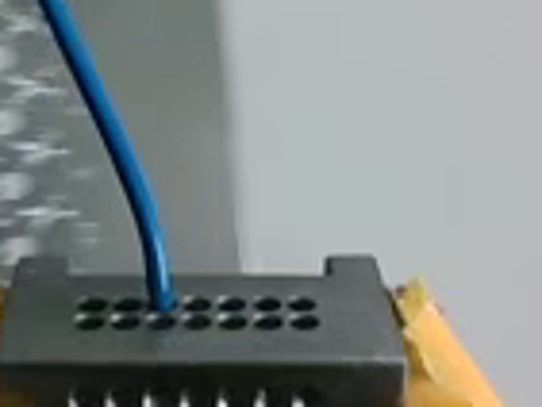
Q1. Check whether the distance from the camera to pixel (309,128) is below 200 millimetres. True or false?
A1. False

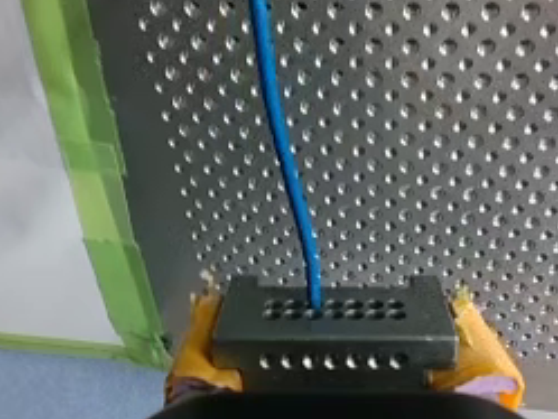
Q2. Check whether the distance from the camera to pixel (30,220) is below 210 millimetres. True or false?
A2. False

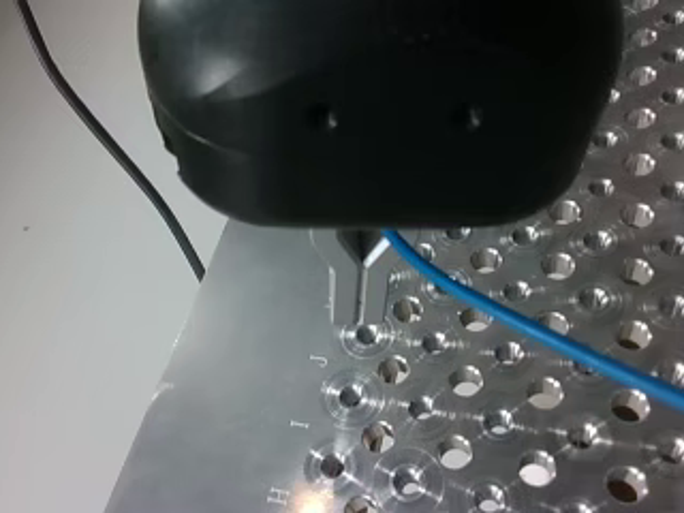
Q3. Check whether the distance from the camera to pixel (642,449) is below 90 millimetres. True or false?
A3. False

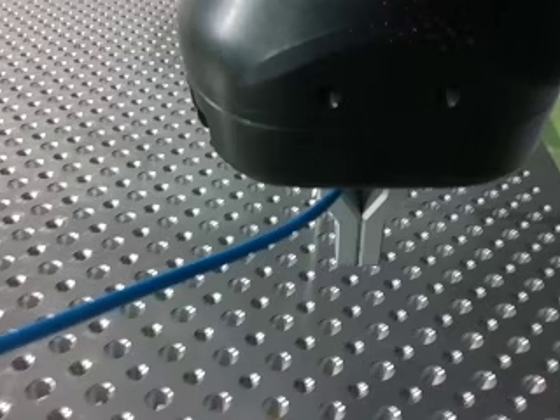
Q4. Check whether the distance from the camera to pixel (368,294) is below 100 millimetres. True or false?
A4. False

